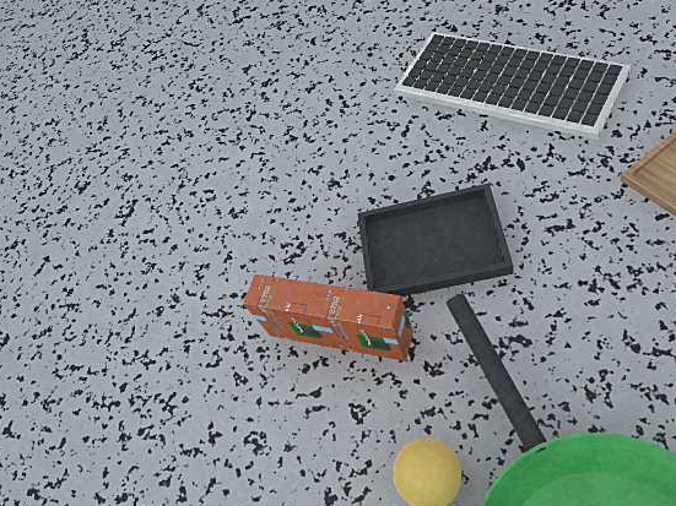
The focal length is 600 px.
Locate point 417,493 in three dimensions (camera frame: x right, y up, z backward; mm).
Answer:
(74, -223, -553)

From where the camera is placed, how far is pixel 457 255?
0.739 m

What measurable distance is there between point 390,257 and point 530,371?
22.1 cm

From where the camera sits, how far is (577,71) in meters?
0.827

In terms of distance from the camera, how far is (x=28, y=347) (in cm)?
84.2

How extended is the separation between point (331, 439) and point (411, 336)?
14.7 cm

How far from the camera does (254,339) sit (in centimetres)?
75.3

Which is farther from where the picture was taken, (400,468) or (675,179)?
(675,179)

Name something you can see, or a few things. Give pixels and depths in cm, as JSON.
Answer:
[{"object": "box", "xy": [331, 316], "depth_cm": 63.7}, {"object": "ball", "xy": [427, 474], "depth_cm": 55.1}, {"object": "tray", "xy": [434, 243], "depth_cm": 75.6}, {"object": "keyboard", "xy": [515, 83], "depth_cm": 84.4}]

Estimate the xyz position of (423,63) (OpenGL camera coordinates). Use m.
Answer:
(0.130, 0.288, -0.914)

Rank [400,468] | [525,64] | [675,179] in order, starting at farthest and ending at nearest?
[525,64] > [675,179] > [400,468]

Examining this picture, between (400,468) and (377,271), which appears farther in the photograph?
(377,271)

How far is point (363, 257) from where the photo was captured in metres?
0.753

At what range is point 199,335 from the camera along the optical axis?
0.779m

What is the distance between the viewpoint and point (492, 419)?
24.66 inches

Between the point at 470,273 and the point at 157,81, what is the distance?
0.703 m

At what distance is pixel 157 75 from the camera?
3.617ft

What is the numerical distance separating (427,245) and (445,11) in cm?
45.5
